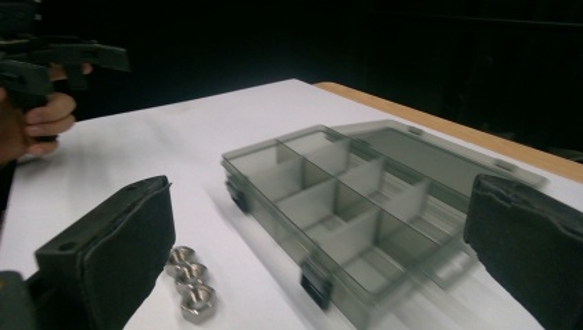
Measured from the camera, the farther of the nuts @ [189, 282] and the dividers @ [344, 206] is the dividers.
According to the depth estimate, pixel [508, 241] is 7.2 cm from the camera.
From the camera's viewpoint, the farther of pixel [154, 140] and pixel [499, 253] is pixel [154, 140].
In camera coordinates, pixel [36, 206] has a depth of 29.2 cm.
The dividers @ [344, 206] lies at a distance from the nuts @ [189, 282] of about 13.7 cm.
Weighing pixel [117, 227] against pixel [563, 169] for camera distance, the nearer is pixel [117, 227].
